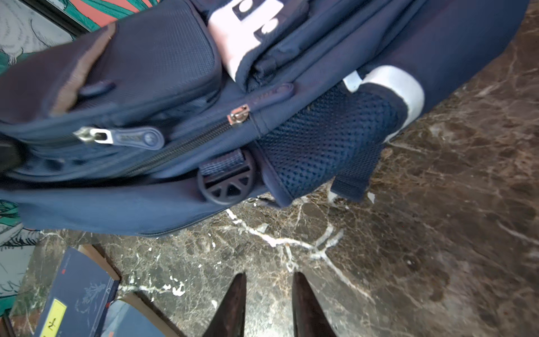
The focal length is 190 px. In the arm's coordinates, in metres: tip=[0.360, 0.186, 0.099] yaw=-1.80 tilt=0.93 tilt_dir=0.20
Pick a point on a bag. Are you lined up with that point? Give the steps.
Bag: at (144, 138)
Where the gripper would land if lowered vertically: (311, 267)
Offset right in the image: about -0.043 m
Offset up in the image: about 0.066 m
Image right, in the arm's axes = (cos(yaw), sin(yaw)) = (cos(-1.80), sin(-1.80)) = (-0.227, -0.974)
Image up, in the arm's axes = (-sin(yaw), cos(yaw)) = (0.974, -0.227)
Move = offset right * image right + offset up * image up = -0.043 * (-0.227, -0.974) + 0.066 * (0.974, -0.227) = (0.074, 0.027) m
Goal = tip + move = (0.360, 0.186) + (0.074, 0.027) = (0.434, 0.213) m
Distance to move = sqrt(0.074^2 + 0.027^2) = 0.079 m
Lined up (within 0.02 m)? 0.079 >= 0.02, so no
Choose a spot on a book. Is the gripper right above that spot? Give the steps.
Book: at (85, 284)
Where the gripper would land if lowered vertically: (311, 267)
Offset right in the image: about -0.364 m
Offset up in the image: about -0.034 m
Image right, in the arm's axes = (cos(yaw), sin(yaw)) = (cos(-1.80), sin(-1.80)) = (-0.227, -0.974)
Image up, in the arm's axes = (-sin(yaw), cos(yaw)) = (0.974, -0.227)
Move = offset right * image right + offset up * image up = -0.364 * (-0.227, -0.974) + (-0.034) * (0.974, -0.227) = (0.050, 0.362) m
Goal = tip + move = (0.360, 0.186) + (0.050, 0.362) = (0.410, 0.548) m
Distance to move = sqrt(0.050^2 + 0.362^2) = 0.365 m
Lined up (within 0.02 m)? 0.365 >= 0.02, so no
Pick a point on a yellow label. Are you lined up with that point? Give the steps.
Yellow label: at (57, 311)
Where the gripper would land if lowered vertically: (311, 267)
Offset right in the image: about -0.419 m
Offset up in the image: about -0.073 m
Image right, in the arm's axes = (cos(yaw), sin(yaw)) = (cos(-1.80), sin(-1.80)) = (-0.227, -0.974)
Image up, in the arm's axes = (-sin(yaw), cos(yaw)) = (0.974, -0.227)
Move = offset right * image right + offset up * image up = -0.419 * (-0.227, -0.974) + (-0.073) * (0.974, -0.227) = (0.024, 0.425) m
Goal = tip + move = (0.360, 0.186) + (0.024, 0.425) = (0.384, 0.611) m
Distance to move = sqrt(0.024^2 + 0.425^2) = 0.426 m
Lined up (within 0.02 m)? 0.426 >= 0.02, so no
